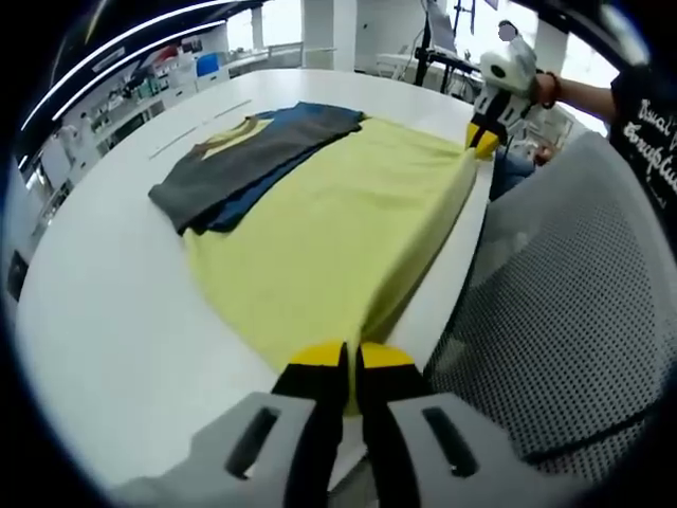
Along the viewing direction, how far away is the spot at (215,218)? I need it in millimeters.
The camera is 194 mm from the spot at (215,218).

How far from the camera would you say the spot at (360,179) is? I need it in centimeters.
About 23.3 cm.

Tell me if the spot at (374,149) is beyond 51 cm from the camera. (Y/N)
N.

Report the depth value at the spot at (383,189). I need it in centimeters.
It's roughly 22.2 cm from the lens.

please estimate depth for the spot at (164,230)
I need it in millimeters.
193 mm.

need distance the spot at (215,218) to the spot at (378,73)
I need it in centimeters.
approx 322.8 cm

